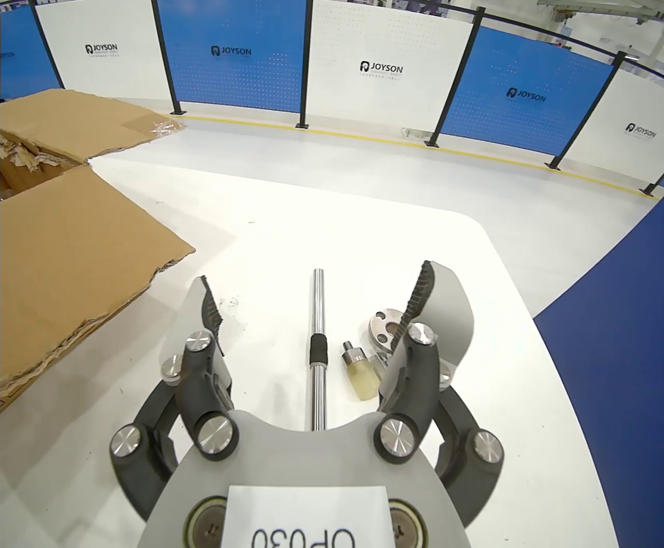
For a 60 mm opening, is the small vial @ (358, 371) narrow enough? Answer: Yes
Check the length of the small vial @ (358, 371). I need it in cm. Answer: 6.2
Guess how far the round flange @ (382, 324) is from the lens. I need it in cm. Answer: 28.5
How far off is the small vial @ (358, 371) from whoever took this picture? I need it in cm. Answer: 25.1
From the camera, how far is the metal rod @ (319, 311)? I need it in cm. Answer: 31.2
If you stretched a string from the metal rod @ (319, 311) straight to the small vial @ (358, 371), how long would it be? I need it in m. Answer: 0.088
